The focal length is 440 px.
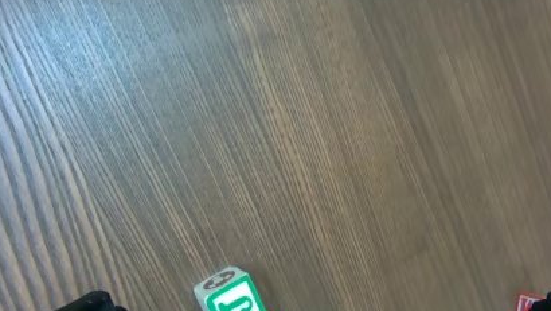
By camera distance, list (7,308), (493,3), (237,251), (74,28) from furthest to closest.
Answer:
(493,3) → (237,251) → (74,28) → (7,308)

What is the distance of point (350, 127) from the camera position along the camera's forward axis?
33.8 centimetres

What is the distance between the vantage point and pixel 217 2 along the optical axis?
30.3 centimetres

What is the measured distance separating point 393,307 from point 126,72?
10.31 inches

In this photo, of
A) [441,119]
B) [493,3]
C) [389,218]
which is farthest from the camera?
[493,3]

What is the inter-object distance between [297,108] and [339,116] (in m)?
0.04

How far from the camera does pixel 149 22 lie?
0.935ft

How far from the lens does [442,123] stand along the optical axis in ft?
1.24

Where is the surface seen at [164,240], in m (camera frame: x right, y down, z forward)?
(-0.068, 0.053, 0.280)

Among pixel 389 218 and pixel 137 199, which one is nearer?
pixel 137 199

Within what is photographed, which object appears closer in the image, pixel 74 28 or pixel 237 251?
pixel 74 28

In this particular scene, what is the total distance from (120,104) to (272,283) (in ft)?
0.50

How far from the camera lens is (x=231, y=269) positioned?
0.939 ft

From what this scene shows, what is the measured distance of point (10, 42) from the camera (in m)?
0.26

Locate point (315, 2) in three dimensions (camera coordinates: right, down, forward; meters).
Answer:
(0.031, -0.117, 0.332)

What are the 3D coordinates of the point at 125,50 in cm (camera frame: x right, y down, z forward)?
(-9.0, -6.4, 27.9)

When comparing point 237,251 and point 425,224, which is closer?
point 237,251

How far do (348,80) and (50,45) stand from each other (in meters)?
0.20

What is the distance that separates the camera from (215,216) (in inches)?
11.54

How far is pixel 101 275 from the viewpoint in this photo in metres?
0.27

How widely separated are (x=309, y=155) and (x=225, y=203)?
72mm

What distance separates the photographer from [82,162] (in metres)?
0.27

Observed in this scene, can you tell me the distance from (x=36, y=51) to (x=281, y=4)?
0.519 ft
